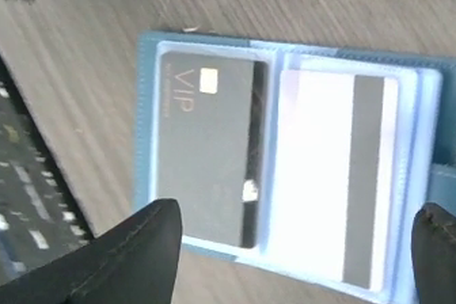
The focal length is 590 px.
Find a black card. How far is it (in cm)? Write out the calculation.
Pixel: (212, 87)
Endpoints: (201, 238), (214, 56)
Apparent size = √((214 − 201)² + (238 − 56)²) = 182 px
Actual size ≈ 8.5 cm
Depth = focal length × actual size / apparent size = 590 × 8.5 / 182 = 27.6 cm
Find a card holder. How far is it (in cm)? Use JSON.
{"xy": [304, 139], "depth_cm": 24.4}
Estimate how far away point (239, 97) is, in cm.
25.8
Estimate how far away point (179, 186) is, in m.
0.277
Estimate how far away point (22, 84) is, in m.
0.329
